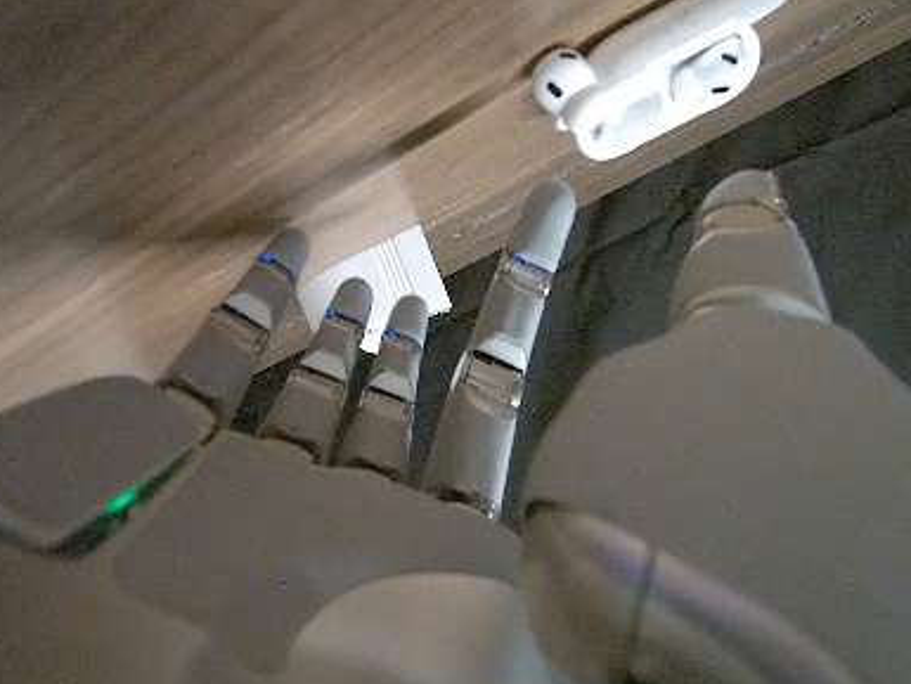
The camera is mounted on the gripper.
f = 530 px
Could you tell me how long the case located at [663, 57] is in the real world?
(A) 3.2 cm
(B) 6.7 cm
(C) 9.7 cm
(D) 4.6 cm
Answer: (B) 6.7 cm
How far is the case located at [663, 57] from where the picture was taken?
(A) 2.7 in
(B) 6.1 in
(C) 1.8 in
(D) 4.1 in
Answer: (B) 6.1 in
